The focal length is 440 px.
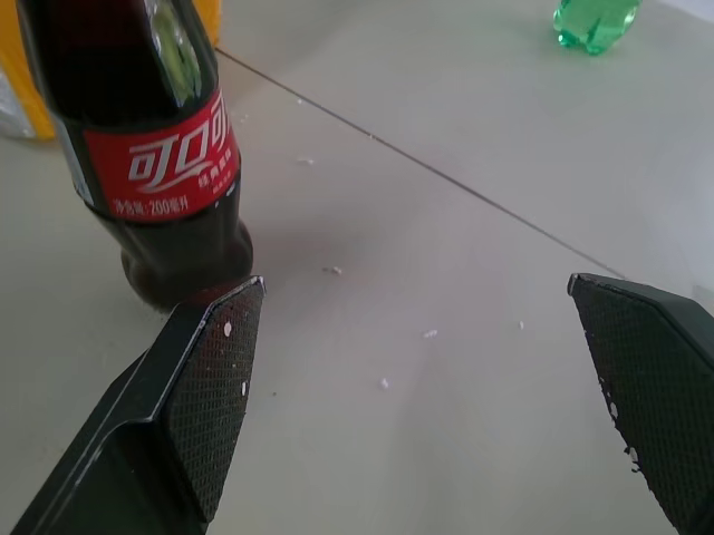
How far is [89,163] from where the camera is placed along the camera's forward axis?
11.9 cm

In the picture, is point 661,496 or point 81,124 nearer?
point 661,496

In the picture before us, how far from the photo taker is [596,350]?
9.1 centimetres

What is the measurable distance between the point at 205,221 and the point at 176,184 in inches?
0.76

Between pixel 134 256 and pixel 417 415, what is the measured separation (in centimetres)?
14.0

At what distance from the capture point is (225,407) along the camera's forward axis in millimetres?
75

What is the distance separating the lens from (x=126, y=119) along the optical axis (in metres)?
0.110

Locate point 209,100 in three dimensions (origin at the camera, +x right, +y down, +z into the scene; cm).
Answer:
(-3.9, -4.6, 12.0)

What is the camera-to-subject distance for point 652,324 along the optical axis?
0.236ft

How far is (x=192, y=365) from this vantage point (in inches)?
2.54

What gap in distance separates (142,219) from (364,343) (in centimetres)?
12.5

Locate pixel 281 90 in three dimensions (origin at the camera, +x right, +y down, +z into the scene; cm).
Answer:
(-5.2, -12.9, 31.9)

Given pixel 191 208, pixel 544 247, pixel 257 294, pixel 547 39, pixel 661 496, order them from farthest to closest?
pixel 547 39
pixel 544 247
pixel 191 208
pixel 257 294
pixel 661 496

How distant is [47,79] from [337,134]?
8.47 inches

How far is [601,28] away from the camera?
37.7cm

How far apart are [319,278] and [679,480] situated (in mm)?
187

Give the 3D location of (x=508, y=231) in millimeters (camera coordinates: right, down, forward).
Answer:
(101, -23, 286)

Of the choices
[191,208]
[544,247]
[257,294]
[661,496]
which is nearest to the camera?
[661,496]

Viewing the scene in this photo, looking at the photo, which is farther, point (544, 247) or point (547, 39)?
point (547, 39)

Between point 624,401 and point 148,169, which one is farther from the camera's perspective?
point 148,169

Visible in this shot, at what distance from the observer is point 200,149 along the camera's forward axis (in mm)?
125

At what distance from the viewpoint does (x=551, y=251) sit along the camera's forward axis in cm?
28.3

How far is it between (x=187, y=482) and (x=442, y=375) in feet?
0.563
